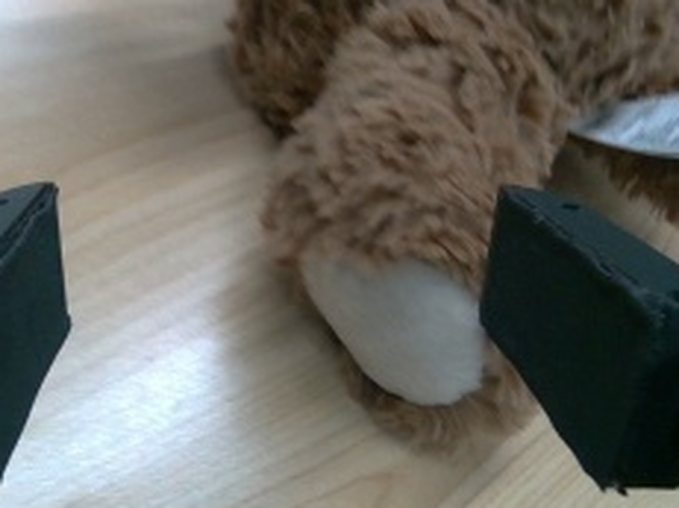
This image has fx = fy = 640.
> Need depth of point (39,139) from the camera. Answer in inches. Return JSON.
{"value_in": 7.7}
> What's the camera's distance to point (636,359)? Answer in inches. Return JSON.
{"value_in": 3.1}
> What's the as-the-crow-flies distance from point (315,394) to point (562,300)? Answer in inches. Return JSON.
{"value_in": 3.9}
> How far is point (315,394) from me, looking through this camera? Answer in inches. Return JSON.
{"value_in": 7.0}
